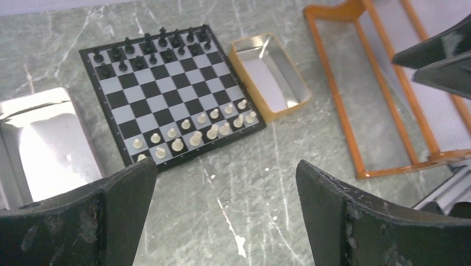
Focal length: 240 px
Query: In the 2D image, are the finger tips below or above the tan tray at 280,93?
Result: below
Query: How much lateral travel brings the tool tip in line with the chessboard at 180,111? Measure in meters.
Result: left 0.101 m
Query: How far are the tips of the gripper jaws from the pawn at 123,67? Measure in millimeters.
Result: about 406 mm
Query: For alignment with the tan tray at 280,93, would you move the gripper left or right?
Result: right
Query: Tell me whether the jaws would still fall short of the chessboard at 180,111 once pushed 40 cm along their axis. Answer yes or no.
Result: no
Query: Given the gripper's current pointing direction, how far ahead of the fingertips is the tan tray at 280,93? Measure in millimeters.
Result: about 352 mm
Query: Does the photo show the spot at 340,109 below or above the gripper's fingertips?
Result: above
